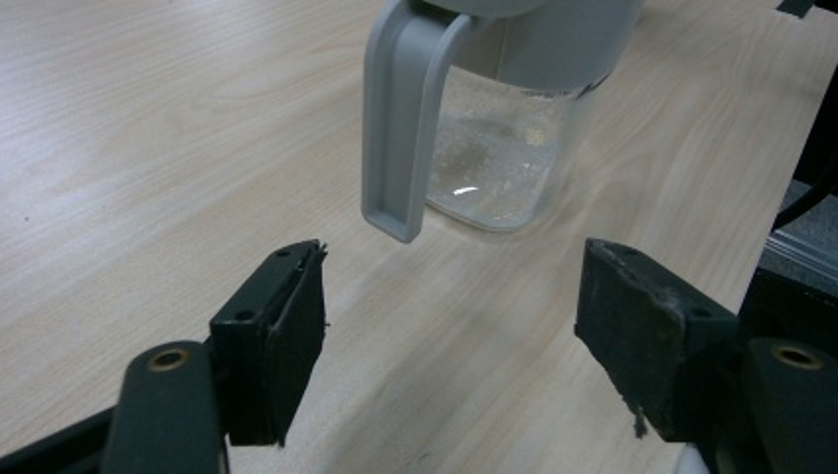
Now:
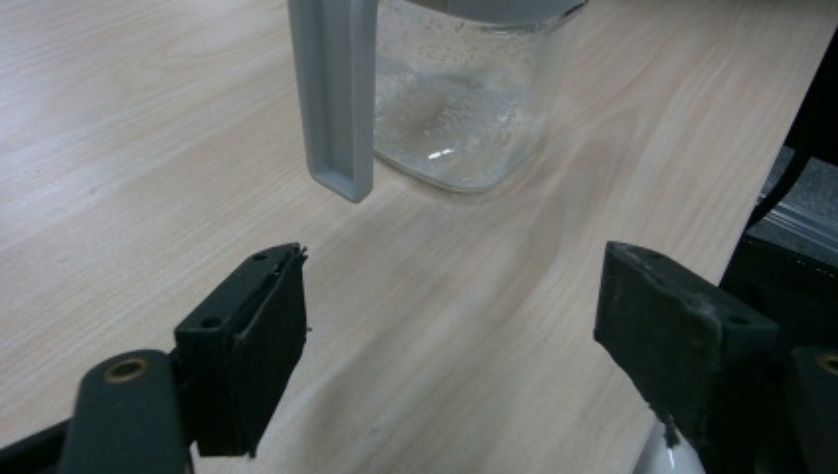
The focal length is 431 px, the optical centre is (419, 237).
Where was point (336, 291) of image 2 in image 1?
[384, 323]
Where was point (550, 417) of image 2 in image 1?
[586, 444]
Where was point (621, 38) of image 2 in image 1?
[633, 84]
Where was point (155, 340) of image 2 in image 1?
hidden
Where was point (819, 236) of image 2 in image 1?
[820, 265]
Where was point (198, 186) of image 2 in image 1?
[251, 222]
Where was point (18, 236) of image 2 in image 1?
[90, 267]
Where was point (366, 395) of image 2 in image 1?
[417, 422]
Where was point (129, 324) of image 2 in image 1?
hidden
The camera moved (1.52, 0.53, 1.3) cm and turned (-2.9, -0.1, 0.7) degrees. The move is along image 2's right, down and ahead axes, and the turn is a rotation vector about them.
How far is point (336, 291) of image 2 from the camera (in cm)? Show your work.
Match in image 1: (384, 323)
Lens distortion: small
Corrected for the turn = (384, 323) rotated by (2.9, 0.1, -0.7) degrees = (386, 301)
Disparity in x = 386 − 336 = 50 px
Pixels from centre = 386 − 419 = -33 px
Depth = (focal length × move right − pixels from centre × move ahead) ÷ disparity = (431 × 1.52 − (-33) × 1.3) ÷ 50 = (655.12 − (-42.9)) ÷ 50 = 698.02 ÷ 50 = 14.0 cm
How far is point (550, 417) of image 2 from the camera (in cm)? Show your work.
Match in image 1: (586, 444)
Lens distortion: small
Corrected for the turn = (586, 444) rotated by (2.9, 0.1, -0.7) degrees = (585, 416)
Disparity in x = 585 − 550 = 35 px
Pixels from centre = 585 − 419 = 166 px
Depth = (focal length × move right − pixels from centre × move ahead) ÷ disparity = (431 × 1.52 − 166 × 1.3) ÷ 35 = (655.12 − 215.8) ÷ 35 = 439.32 ÷ 35 = 12.6 cm
